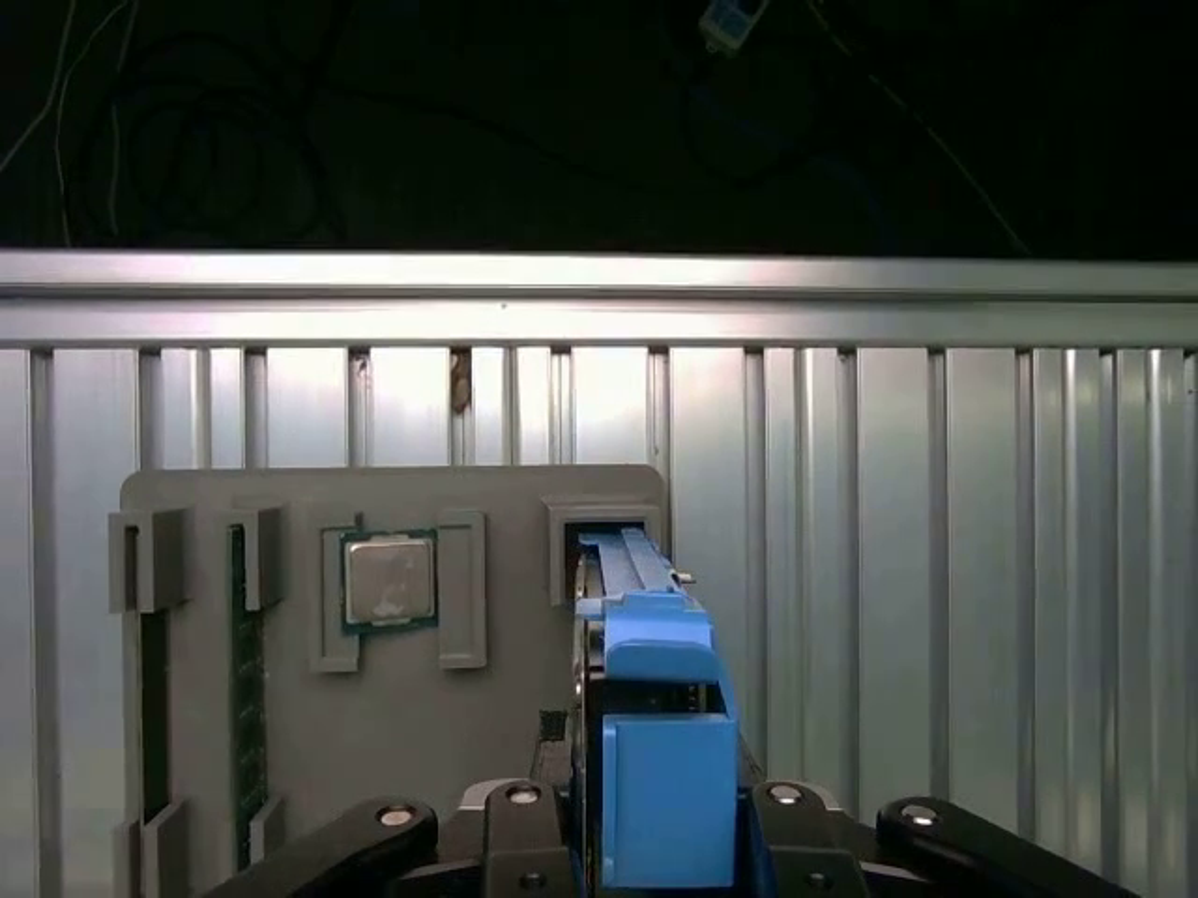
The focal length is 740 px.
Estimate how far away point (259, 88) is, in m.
1.105
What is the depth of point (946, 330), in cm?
31.6
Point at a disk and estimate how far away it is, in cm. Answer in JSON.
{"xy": [659, 751], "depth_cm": 11.2}
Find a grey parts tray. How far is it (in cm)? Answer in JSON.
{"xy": [508, 732], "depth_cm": 28.9}
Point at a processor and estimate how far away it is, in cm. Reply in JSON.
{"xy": [388, 582], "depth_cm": 27.7}
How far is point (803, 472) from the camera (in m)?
0.312
